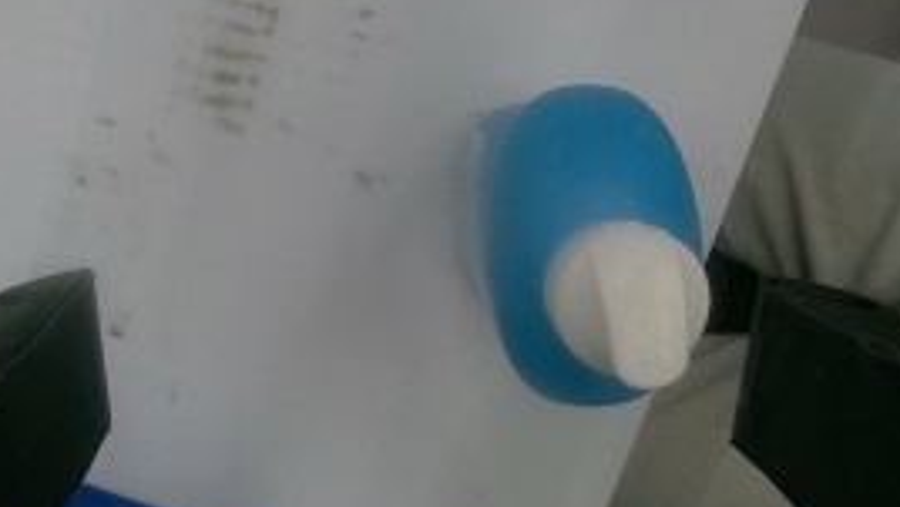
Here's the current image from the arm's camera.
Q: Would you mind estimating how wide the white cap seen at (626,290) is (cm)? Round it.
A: 3 centimetres.
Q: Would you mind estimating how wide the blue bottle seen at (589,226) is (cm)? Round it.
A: 5 centimetres.
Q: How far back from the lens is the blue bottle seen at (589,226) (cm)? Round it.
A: 17 centimetres.
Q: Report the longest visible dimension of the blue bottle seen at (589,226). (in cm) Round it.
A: 8 centimetres.
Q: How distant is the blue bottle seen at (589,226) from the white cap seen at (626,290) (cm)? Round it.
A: 2 centimetres.
